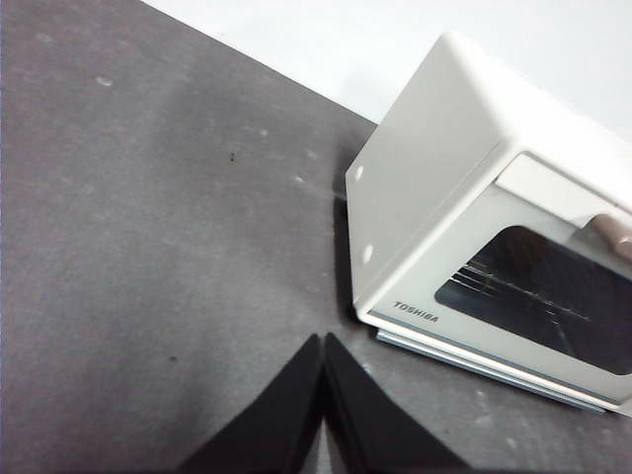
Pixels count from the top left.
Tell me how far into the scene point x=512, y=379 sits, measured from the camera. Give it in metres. 0.412 m.
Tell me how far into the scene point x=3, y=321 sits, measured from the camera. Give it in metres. 0.250 m.
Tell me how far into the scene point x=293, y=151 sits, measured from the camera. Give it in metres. 0.550 m.
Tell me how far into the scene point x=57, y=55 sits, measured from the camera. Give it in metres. 0.445 m.
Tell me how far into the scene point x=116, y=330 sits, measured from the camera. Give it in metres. 0.278 m.
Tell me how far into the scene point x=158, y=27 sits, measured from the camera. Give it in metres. 0.600 m.
